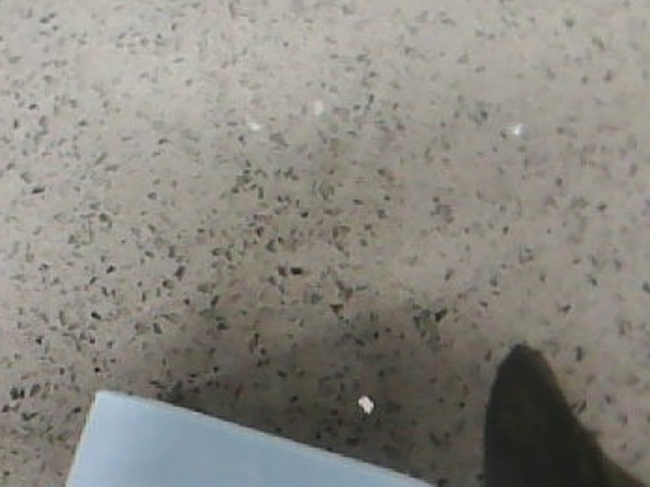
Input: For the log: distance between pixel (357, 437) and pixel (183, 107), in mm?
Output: 87 mm
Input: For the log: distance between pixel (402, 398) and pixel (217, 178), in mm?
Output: 66 mm
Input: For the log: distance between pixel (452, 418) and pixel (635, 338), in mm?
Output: 43 mm
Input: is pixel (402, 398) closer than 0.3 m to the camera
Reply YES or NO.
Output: YES
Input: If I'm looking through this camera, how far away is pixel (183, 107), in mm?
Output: Around 217 mm.
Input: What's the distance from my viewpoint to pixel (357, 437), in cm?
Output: Looks like 20 cm.
